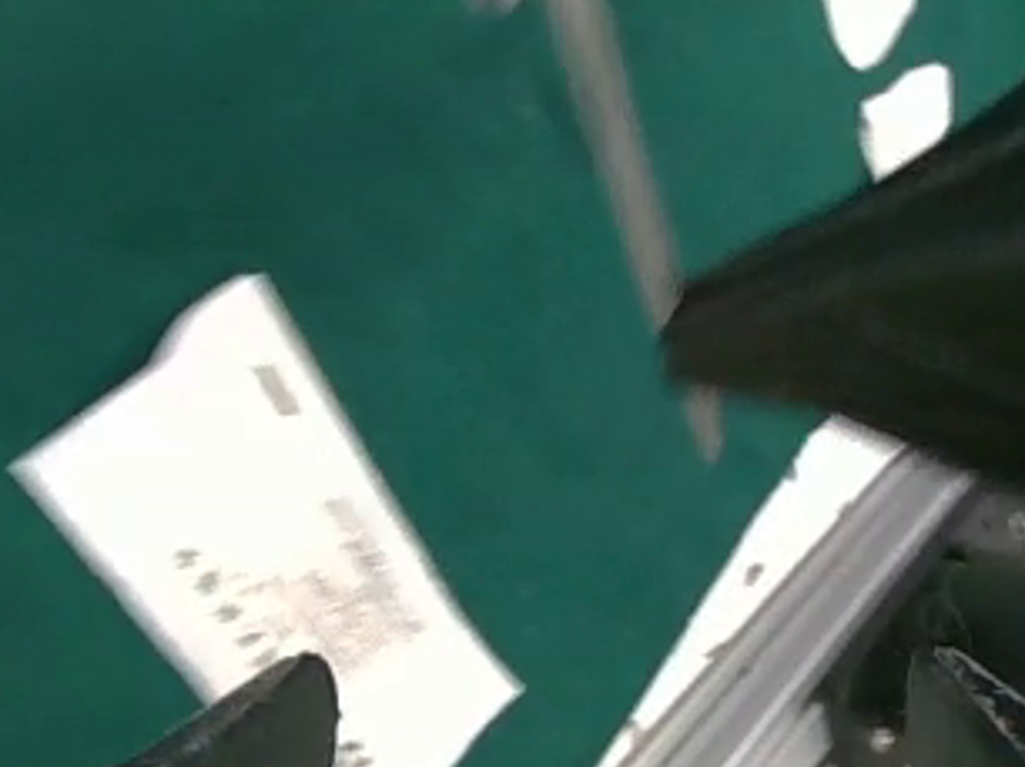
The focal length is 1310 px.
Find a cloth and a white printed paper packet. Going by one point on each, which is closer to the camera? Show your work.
Cloth: pixel (28, 5), depth ≈ 22.2 cm
White printed paper packet: pixel (216, 490), depth ≈ 25.8 cm
Comparison: 22.2 < 25.8
Answer: cloth
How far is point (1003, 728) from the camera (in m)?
0.116
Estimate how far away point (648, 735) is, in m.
0.401
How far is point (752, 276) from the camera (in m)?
0.218
